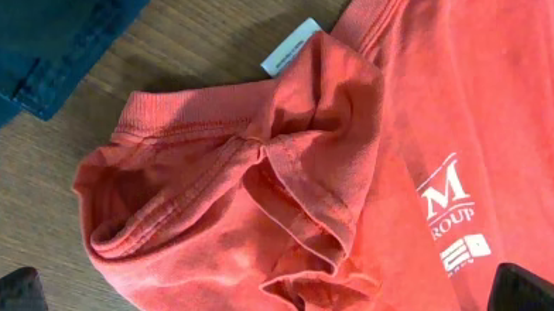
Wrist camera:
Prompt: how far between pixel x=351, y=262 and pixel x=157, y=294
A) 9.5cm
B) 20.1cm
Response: A

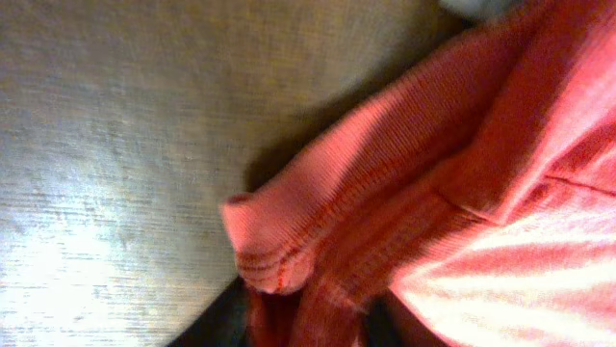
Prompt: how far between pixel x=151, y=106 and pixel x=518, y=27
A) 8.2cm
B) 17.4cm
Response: A

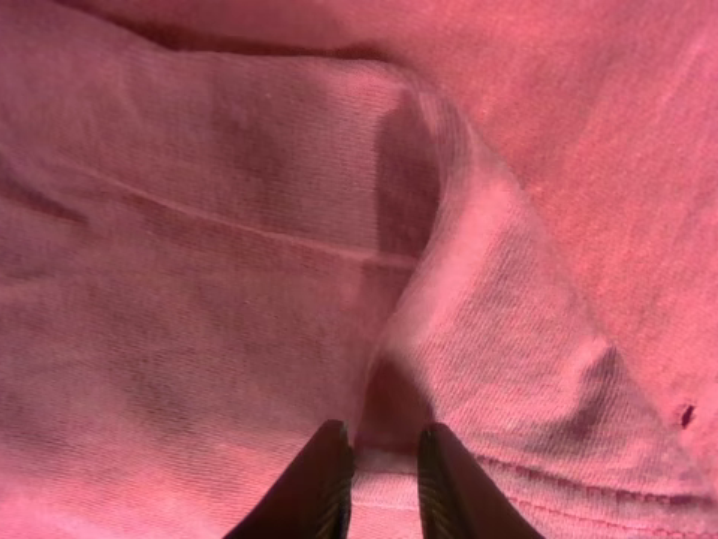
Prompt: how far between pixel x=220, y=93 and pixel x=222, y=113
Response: 0.3cm.

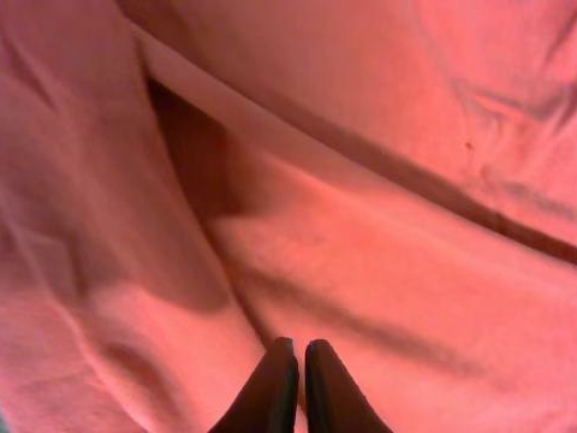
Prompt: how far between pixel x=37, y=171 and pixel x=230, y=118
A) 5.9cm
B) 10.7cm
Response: A

